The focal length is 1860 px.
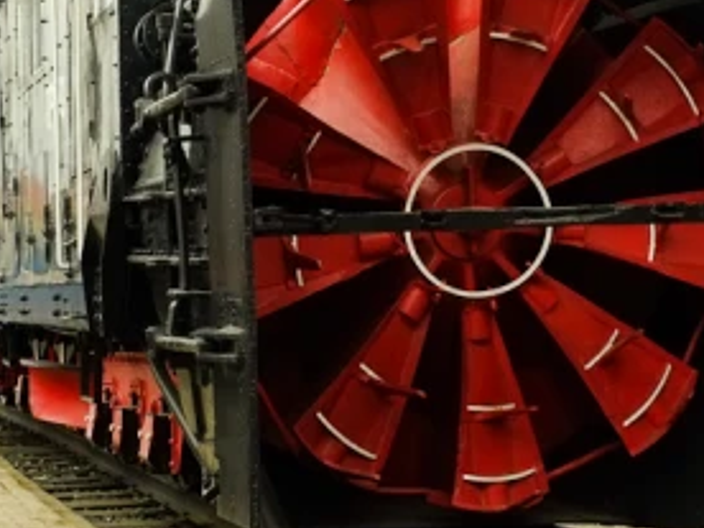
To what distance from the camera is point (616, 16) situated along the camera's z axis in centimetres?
942

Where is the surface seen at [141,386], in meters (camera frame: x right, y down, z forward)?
(-1.17, 0.68, 10.27)

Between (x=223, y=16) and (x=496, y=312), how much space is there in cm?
229

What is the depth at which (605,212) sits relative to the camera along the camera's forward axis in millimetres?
8338

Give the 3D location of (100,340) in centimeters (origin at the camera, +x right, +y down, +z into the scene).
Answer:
(-148, 45, 1090)

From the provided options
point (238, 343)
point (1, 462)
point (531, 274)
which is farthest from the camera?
point (1, 462)

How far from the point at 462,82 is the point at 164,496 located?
496cm

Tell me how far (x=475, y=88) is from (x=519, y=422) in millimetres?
1576

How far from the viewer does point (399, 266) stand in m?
8.74

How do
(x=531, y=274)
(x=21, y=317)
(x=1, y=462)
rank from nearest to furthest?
(x=531, y=274)
(x=21, y=317)
(x=1, y=462)

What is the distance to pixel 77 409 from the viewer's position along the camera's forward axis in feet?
44.3

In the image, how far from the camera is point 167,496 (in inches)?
496

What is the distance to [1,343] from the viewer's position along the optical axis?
1743 cm

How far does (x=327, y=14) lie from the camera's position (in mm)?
8420

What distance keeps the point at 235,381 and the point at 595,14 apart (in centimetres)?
344

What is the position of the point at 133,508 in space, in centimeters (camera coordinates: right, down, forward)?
(-151, 169, 1287)

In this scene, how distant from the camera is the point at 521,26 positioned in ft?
28.7

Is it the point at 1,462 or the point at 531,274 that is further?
the point at 1,462

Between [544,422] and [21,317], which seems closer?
[544,422]

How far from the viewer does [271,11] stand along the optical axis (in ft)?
30.1

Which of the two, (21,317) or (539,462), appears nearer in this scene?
(539,462)

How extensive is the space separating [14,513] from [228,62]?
627 cm

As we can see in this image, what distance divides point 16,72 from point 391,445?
20.9 ft
